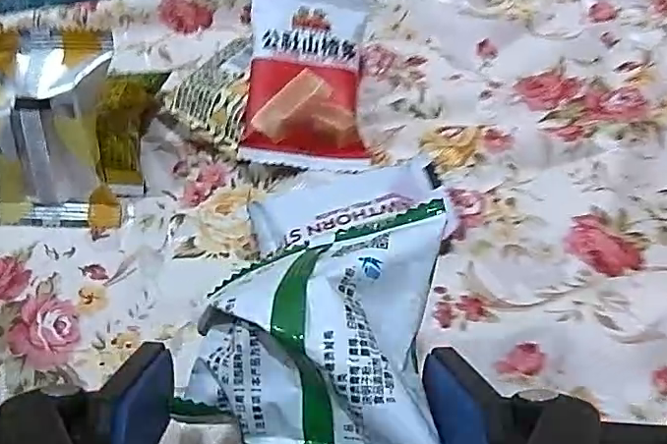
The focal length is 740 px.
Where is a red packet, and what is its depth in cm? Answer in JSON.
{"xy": [309, 27], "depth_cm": 28.1}
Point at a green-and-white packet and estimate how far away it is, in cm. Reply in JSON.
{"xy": [309, 351], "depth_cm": 12.5}
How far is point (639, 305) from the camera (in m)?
0.209
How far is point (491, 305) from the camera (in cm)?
21.8
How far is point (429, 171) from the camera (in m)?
0.249
